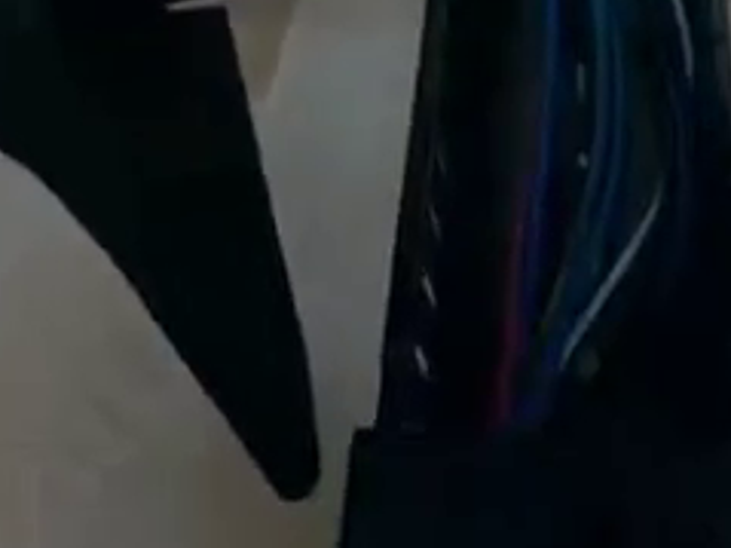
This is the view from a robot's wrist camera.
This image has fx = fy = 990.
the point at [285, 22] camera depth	26.5 cm
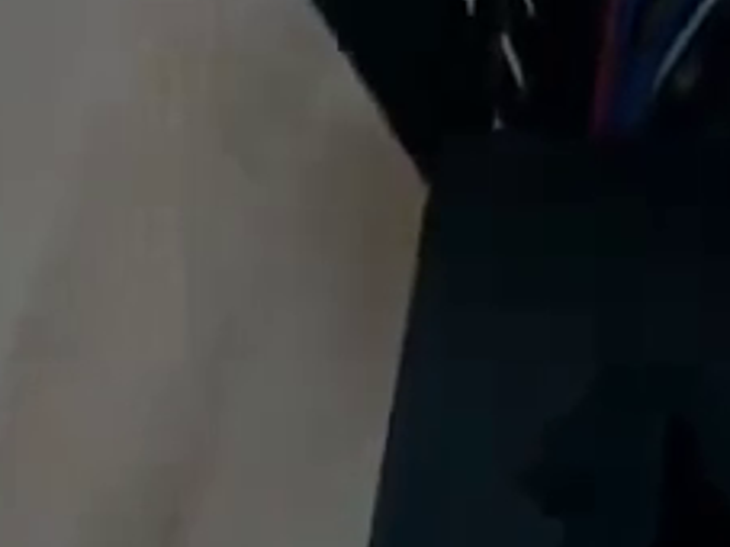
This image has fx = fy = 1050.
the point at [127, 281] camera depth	19.7 cm
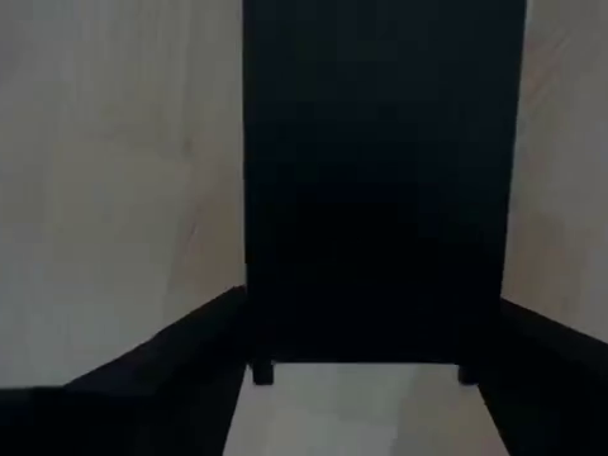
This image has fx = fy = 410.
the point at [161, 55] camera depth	12.1 cm
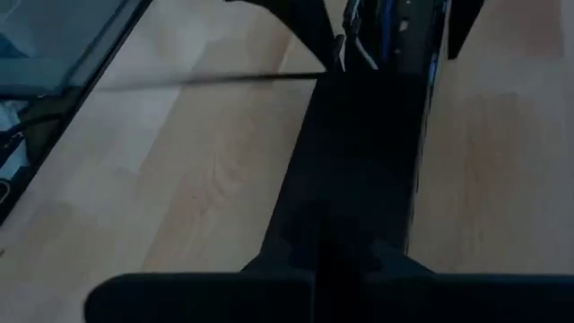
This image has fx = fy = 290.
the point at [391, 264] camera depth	6.1 cm
